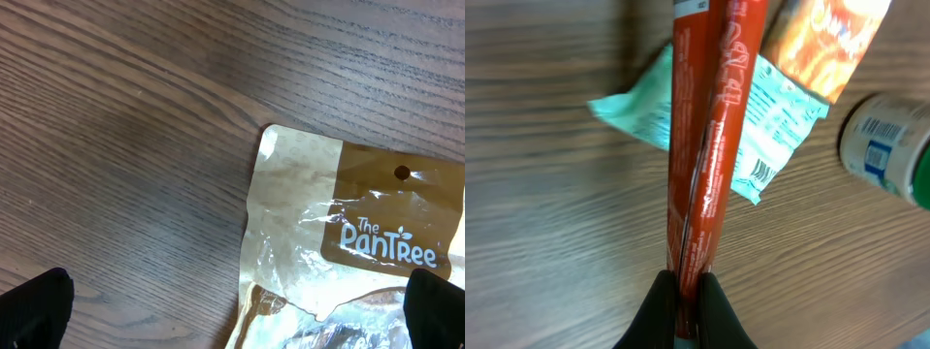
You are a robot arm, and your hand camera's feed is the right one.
From the viewpoint, the spot at <817, 32> is farther than the thin red plastic packet @ <704, 146> by approximately 85 mm.
Between the teal foil sachet @ <772, 116> and the spot at <647, 93>, the one that comes first in depth is the spot at <647, 93>.
The distance separating the thin red plastic packet @ <704, 146> and the orange wrapper @ <830, 39> is roughly 131 mm.
The range from the camera to the orange wrapper @ <830, 39> is 171 mm.
The z-distance from the camera to the spot at <885, 107> is 216 mm.
From the viewpoint of this photo, the spot at <853, 202> is 286 mm away.
As the crow flies, the teal foil sachet @ <772, 116> to the spot at <528, 199> is 140 mm.
The spot at <599, 299> sits 211 mm from the camera.
